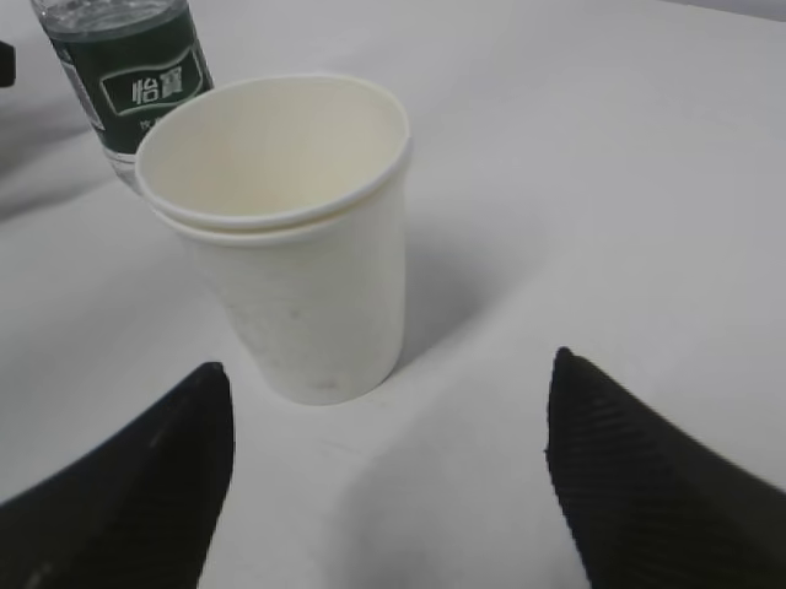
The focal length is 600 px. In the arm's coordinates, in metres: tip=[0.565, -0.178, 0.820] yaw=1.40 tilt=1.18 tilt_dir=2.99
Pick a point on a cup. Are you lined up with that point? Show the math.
Cup: at (383, 371)
Spot straight below the gripper: (399, 526)
Error right in the image ≈ -0.004 m
Error up in the image ≈ 0.050 m
Image right, in the arm's axes = (cos(yaw), sin(yaw)) = (cos(1.40), sin(1.40)) = (0.170, 0.985)
Image up, in the arm's axes = (-sin(yaw), cos(yaw)) = (-0.985, 0.170)
Move = error right × image right + error up × image up = -0.004 × (0.170, 0.985) + 0.050 × (-0.985, 0.170) = (-0.050, 0.005) m
Goal = tip + move = (0.565, -0.178) + (-0.050, 0.005) = (0.515, -0.173) m
Distance to move = √((-0.050)² + 0.005²) = 0.050 m
Lined up (within 0.02 m)? 0.050 ≥ 0.02, so no
